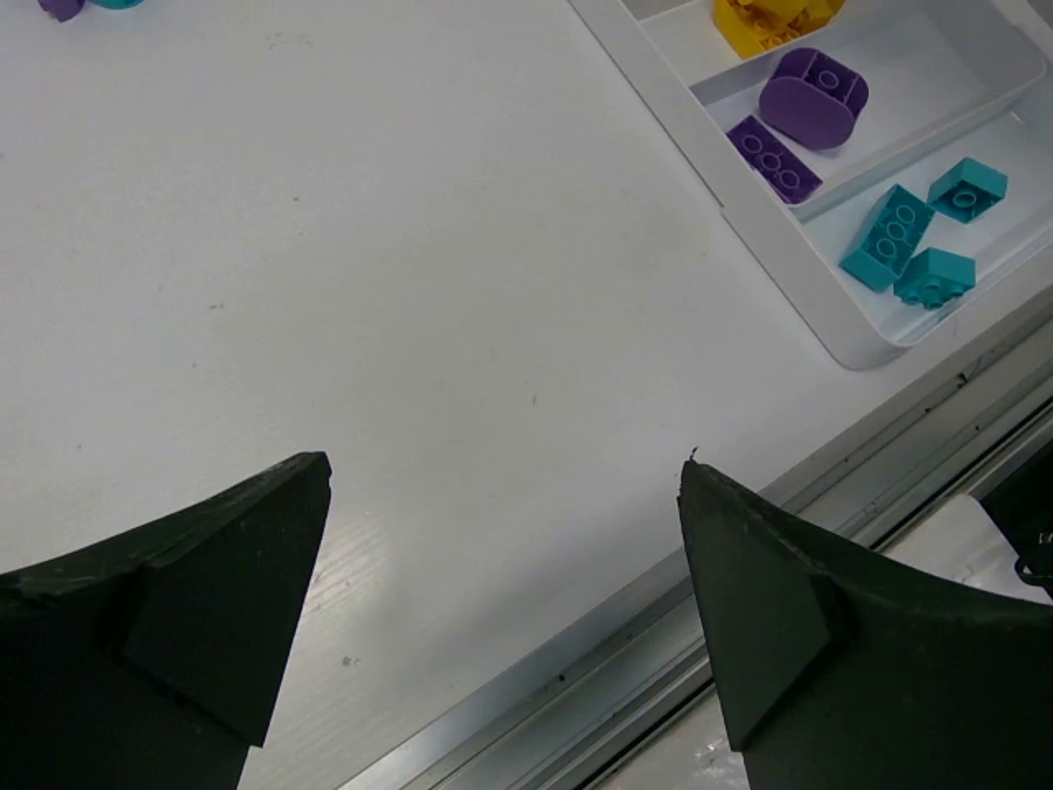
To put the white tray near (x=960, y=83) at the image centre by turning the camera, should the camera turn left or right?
right
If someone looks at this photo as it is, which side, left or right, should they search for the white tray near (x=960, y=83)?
right
